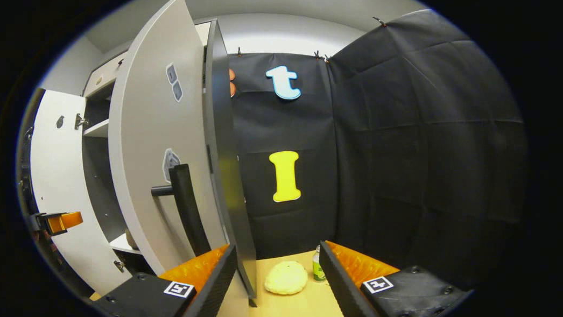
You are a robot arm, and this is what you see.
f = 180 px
Of point column 321, row 85 and point column 211, row 71, the more distant from the viewpoint is point column 321, row 85.
Of point column 296, row 121 and point column 208, row 172, the more distant from the viewpoint is point column 296, row 121.
Point column 324, row 140 sits 110.3 cm from the camera.
Point column 293, row 230 is at a depth of 105.7 cm.
The picture puts point column 265, row 80 at a depth of 100.4 cm.
As the crow flies, point column 324, row 140 to point column 296, row 121 is 23.0 cm.
